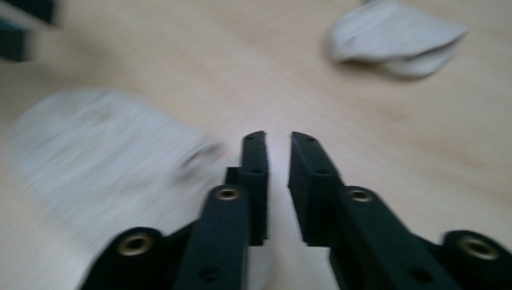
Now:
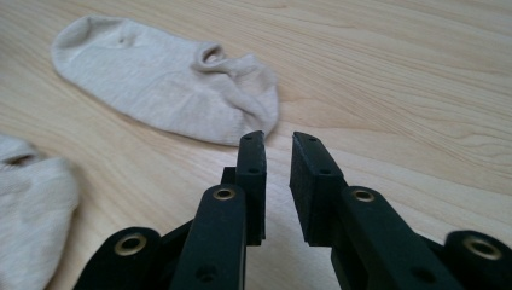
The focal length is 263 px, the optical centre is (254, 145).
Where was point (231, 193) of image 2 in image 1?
on the gripper
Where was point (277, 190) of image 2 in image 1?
hidden
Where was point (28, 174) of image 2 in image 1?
hidden
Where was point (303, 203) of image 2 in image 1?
on the gripper
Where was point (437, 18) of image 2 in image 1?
out of view
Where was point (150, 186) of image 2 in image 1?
hidden
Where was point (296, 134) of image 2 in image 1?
on the gripper
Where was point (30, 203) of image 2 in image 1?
hidden
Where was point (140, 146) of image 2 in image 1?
hidden
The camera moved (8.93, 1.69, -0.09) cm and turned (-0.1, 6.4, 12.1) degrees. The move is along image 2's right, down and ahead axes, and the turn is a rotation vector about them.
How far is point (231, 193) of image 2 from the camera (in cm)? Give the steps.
Match in image 1: it moves with the camera, so can't triangulate
Depth ~ 7.2 cm
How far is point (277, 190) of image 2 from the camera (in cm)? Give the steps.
Match in image 1: hidden, so can't triangulate
Depth ~ 13.4 cm
